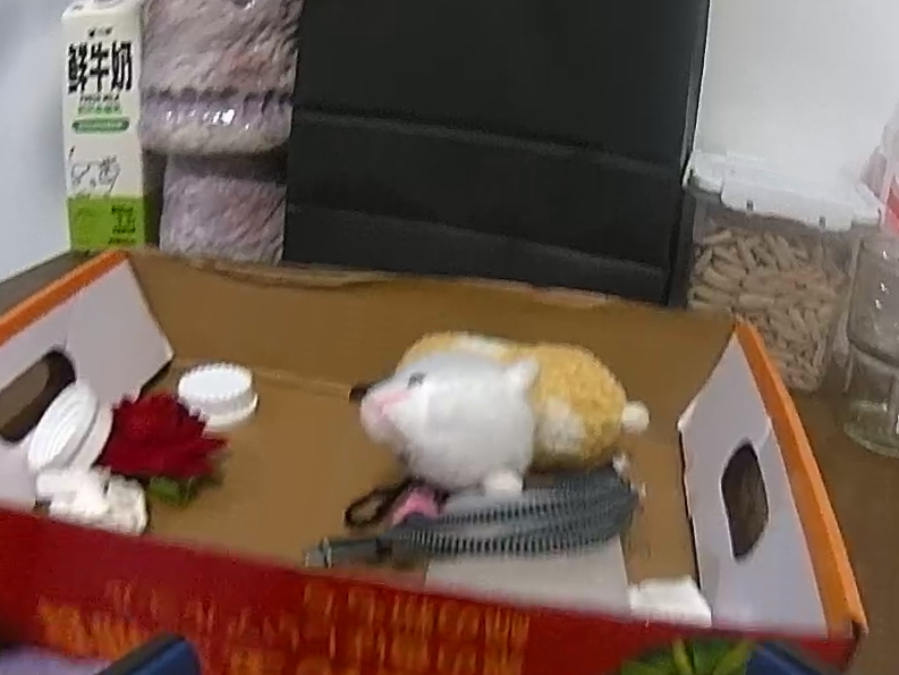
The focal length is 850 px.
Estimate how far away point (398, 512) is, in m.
0.316
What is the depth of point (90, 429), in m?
0.313
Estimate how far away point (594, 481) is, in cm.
28.4
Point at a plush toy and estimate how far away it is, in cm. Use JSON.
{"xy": [459, 415], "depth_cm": 29.1}
